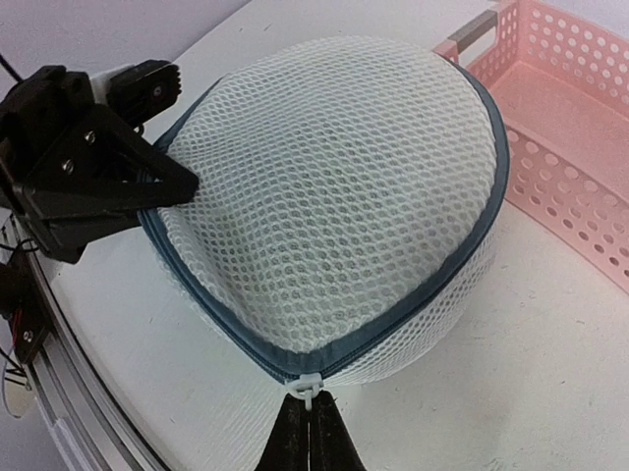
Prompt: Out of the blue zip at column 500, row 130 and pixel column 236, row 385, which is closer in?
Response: blue zip at column 500, row 130

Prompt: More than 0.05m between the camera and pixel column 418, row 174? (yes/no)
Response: yes

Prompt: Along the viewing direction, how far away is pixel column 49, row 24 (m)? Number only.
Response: 0.348

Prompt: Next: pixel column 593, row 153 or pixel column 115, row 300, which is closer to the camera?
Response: pixel column 593, row 153

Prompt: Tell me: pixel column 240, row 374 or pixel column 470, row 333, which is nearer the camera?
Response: pixel column 470, row 333

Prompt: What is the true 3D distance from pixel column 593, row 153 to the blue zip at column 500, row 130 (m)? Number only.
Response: 0.208

